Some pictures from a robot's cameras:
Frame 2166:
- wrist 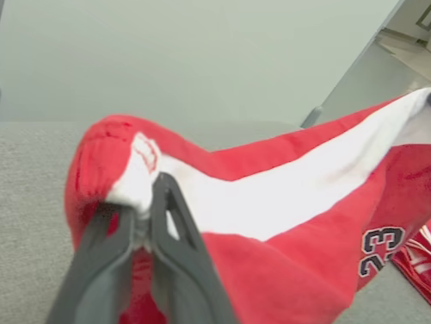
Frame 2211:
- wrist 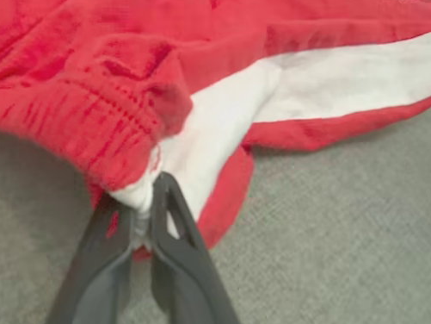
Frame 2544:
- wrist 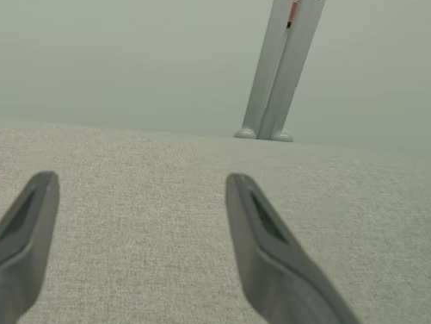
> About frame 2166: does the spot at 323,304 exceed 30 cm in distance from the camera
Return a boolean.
False
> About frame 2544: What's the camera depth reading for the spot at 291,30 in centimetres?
69.8 cm.
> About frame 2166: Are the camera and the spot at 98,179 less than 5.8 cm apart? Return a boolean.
False
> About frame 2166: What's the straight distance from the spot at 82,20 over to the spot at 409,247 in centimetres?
54.9 cm.
